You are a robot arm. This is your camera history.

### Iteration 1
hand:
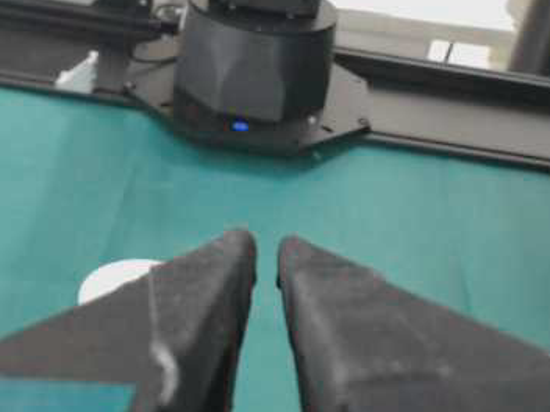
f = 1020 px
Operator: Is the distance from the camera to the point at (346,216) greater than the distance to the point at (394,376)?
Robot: yes
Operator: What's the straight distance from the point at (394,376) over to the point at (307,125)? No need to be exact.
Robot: Best guess: 73 cm.

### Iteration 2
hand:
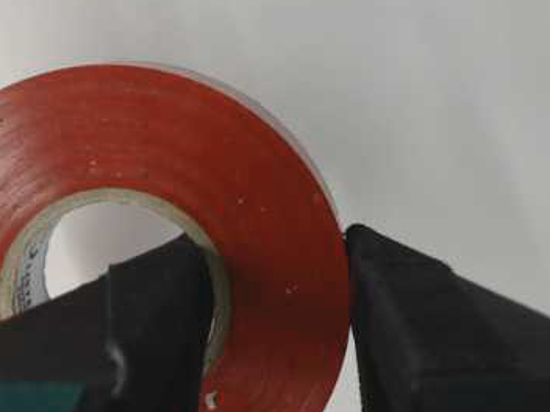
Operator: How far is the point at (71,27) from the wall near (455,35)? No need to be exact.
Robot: About 8 cm.
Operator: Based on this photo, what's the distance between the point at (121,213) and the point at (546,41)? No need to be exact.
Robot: That's roughly 10 cm.

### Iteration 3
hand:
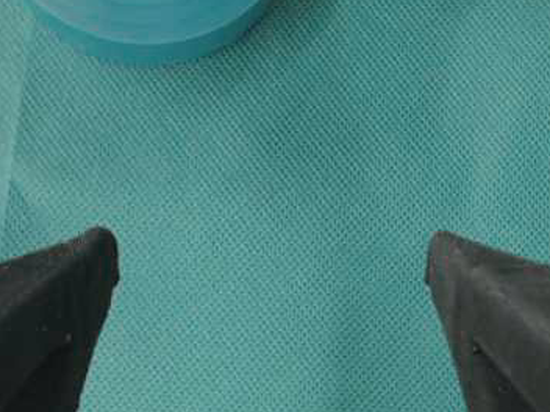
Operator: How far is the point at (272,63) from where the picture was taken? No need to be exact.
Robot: Roughly 25 cm.
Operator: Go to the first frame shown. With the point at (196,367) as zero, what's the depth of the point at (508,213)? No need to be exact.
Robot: 68 cm, approximately.
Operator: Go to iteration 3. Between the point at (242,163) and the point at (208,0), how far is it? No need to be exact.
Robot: ~4 cm
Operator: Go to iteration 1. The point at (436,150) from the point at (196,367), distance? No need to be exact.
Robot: Just about 77 cm.
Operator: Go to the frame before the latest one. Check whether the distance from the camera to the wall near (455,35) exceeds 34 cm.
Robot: no
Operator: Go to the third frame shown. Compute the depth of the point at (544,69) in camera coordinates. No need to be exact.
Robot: It's about 25 cm away.
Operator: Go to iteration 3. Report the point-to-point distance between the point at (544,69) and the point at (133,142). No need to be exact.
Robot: Looks like 10 cm.
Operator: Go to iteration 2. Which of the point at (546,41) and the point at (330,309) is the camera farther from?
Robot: I'd go with the point at (546,41).
